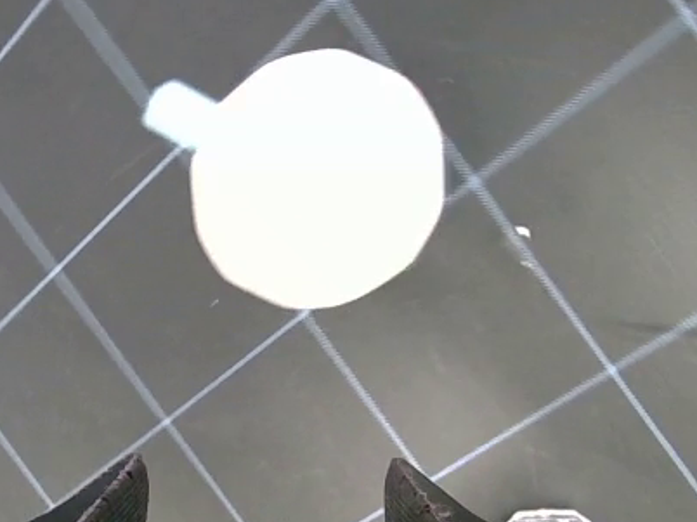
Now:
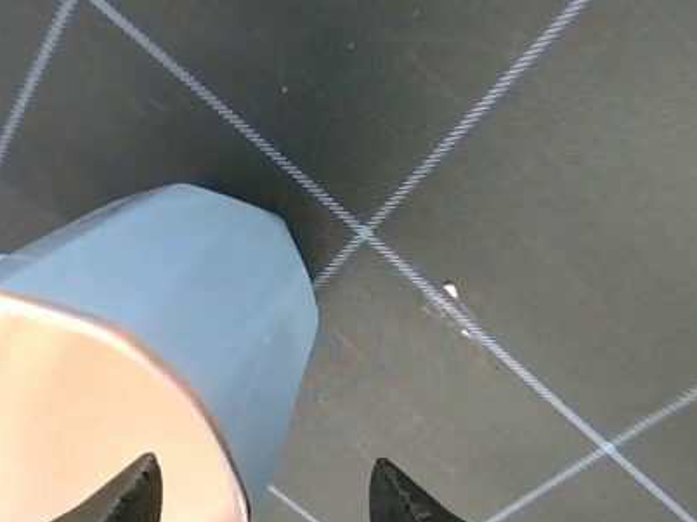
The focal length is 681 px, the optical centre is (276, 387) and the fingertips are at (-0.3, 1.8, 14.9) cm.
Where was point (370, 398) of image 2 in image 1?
[448, 307]
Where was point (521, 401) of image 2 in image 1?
[556, 324]
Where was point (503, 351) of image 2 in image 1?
[552, 282]
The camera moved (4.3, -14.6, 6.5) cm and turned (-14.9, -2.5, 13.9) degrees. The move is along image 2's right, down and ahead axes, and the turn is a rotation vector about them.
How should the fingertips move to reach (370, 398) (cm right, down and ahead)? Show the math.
Same point in image 1: (448, 307)
Lens distortion: small
With the camera's turn undone = (448, 307) rotated by (14.9, 2.5, -13.9) degrees = (445, 69)
Disparity in y = 69 - 398 = -329 px
Pixels from centre = 69 - 387 = -318 px
Depth = (focal length · move down - pixels from centre · move ahead) / disparity = (681 · (-14.6) - (-318) · 6.5) / (-329) = (-9942.6 - (-2067)) / (-329) = -7875.6 / (-329) = 23.9 cm
Right of the camera = (x - centre x) · depth / focal length = (370 - 276) · 23.9 / 681 = 3.3 cm
Down from the camera = (y - centre y) · depth / focal length = (398 - 387) · 23.9 / 681 = 0.4 cm
Offset = (right, down, depth) - fingertips = (3.3, 0.4, 23.9) - (-0.3, 1.8, 14.9) = (3.6, -1.4, 9.0) cm
Would the fingertips close on that exact spot? no
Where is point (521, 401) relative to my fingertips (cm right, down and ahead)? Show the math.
Same point in image 1: (556, 324)
Lens distortion: small
With the camera's turn undone = (556, 324) rotated by (14.9, 2.5, -13.9) degrees = (566, 57)
Disparity in y = 57 - 401 = -344 px
Pixels from centre = 57 - 387 = -330 px
Depth = (focal length · move down - pixels from centre · move ahead) / disparity = (681 · (-14.6) - (-330) · 6.5) / (-344) = (-9942.6 - (-2145)) / (-344) = -7797.6 / (-344) = 22.7 cm
Right of the camera = (x - centre x) · depth / focal length = (521 - 276) · 22.7 / 681 = 8.2 cm
Down from the camera = (y - centre y) · depth / focal length = (401 - 387) · 22.7 / 681 = 0.5 cm
Offset = (right, down, depth) - fingertips = (8.2, 0.5, 22.7) - (-0.3, 1.8, 14.9) = (8.5, -1.3, 7.8) cm
Would the fingertips close on that exact spot? no
